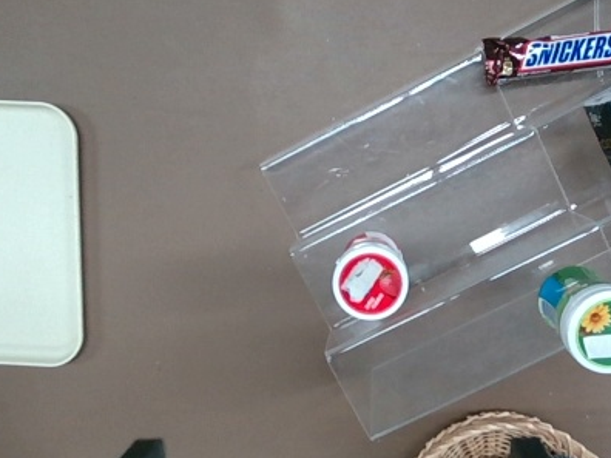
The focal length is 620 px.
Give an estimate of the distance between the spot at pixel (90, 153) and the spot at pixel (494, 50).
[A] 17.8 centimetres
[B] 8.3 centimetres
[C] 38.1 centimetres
[C] 38.1 centimetres

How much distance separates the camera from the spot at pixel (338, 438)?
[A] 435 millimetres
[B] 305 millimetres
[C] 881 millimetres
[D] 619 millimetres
[D] 619 millimetres

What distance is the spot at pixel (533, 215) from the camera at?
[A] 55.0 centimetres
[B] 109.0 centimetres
[A] 55.0 centimetres

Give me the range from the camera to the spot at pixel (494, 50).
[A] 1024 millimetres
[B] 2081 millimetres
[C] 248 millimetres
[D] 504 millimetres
[D] 504 millimetres

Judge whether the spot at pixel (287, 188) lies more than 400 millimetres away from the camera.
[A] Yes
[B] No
[A] Yes

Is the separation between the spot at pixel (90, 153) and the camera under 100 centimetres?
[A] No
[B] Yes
[B] Yes

